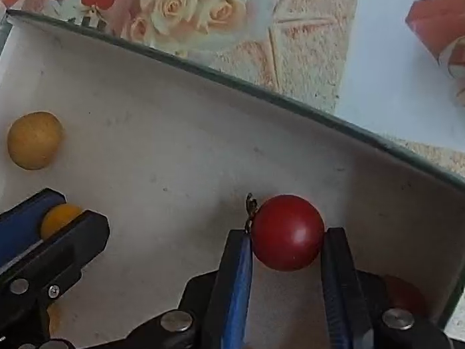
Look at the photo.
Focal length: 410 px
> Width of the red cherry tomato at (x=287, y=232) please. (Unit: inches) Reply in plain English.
Approximately 0.9 inches.
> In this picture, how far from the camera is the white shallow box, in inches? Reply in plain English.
I'd say 6.1 inches.
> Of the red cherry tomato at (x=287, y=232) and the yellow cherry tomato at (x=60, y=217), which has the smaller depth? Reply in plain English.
The red cherry tomato is nearer the lens.
